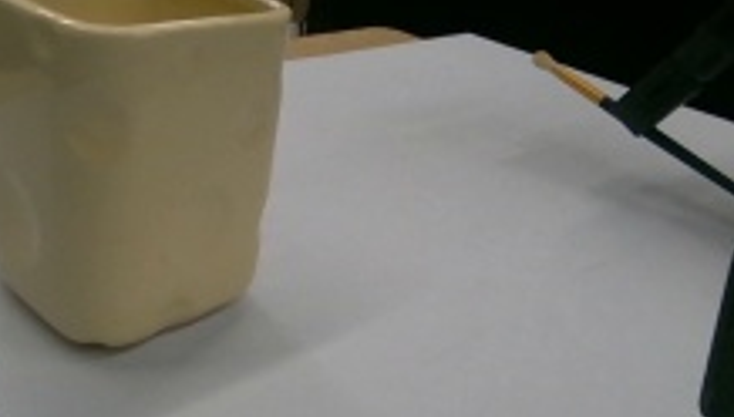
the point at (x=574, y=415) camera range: 260 millimetres
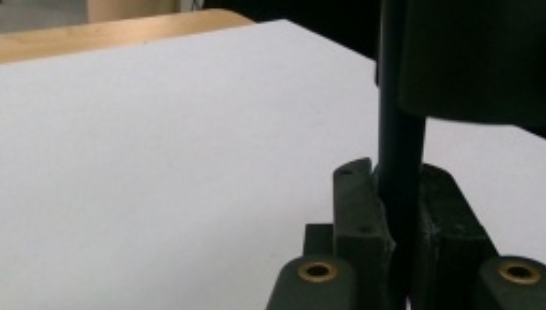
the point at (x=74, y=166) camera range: 289 millimetres
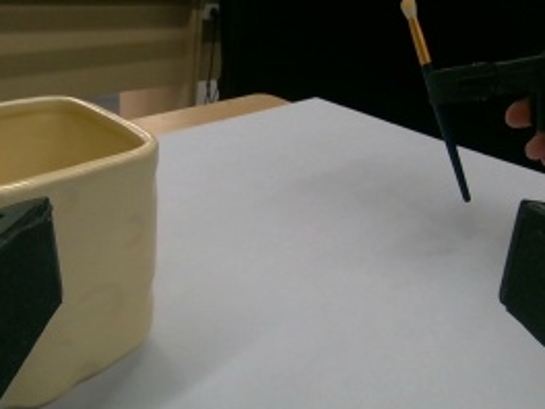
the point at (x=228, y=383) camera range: 218 millimetres
